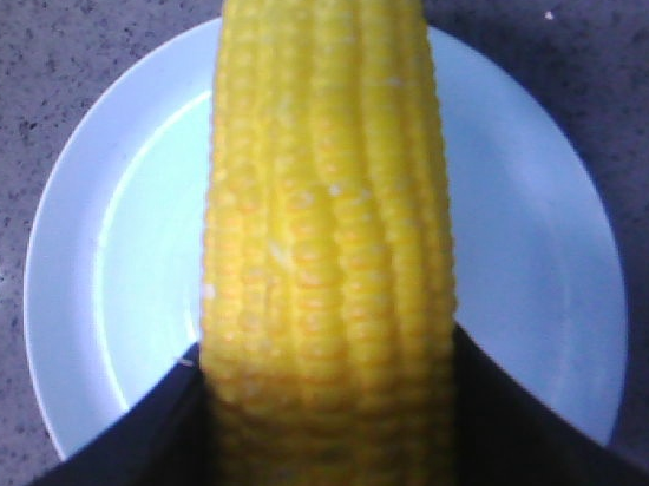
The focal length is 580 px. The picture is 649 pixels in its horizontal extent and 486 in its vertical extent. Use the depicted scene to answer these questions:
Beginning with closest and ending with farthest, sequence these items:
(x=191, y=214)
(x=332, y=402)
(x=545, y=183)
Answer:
(x=332, y=402), (x=545, y=183), (x=191, y=214)

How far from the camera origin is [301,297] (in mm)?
85

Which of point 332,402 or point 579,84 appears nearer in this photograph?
point 332,402

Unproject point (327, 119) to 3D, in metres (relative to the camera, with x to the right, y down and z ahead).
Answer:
(0.000, -0.019, 0.090)

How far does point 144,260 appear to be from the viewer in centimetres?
20.6

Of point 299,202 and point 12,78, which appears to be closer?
point 299,202

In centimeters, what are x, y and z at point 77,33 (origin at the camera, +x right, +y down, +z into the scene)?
(-9.1, -7.7, 21.3)

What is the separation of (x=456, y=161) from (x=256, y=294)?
4.30 inches

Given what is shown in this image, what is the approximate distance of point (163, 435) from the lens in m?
0.073

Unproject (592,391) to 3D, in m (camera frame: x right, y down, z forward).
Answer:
(0.072, 0.040, 0.160)

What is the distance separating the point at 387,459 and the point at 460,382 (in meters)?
0.016

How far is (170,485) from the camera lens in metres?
0.069

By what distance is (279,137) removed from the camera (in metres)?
0.090

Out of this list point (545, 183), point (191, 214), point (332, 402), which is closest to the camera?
point (332, 402)

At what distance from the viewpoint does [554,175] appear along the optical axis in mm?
161

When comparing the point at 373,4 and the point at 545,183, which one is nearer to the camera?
the point at 373,4

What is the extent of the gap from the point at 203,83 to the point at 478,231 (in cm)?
10.2

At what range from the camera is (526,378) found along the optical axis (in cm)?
17.1

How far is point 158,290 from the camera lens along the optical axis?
8.07 inches

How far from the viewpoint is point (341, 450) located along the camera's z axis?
8.3 centimetres

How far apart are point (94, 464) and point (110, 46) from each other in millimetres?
180

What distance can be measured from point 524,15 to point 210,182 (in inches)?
5.17

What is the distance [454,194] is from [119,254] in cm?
11.8
